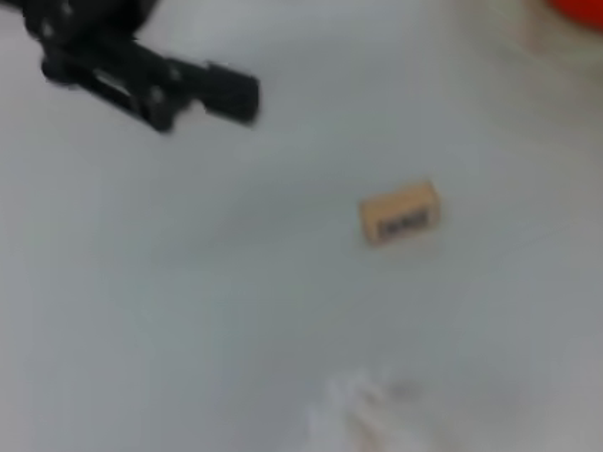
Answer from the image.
Judging from the image, how far is pixel [60, 196] from pixel [461, 89], in cm? Reply in plain English.
It's about 19.0 centimeters.
What's the camera's distance to pixel [459, 79], in cm? Reply in plain English.
Around 40.0 centimeters.
How far is pixel [495, 183] to pixel [71, 388], in cm? Reply in plain English.
About 19.7 centimeters.
How far does the camera sit from pixel [60, 196], in cm? Reply in plain English.
Roughly 40.0 centimeters from the viewpoint.
Estimate how far from the lens pixel [114, 218] is. Answer in cm. Reply in plain English.
About 39.0 centimeters.
Can you tell how far pixel [495, 183] is from the camera, in cm? Reply in plain English.
Close to 37.1 centimeters.
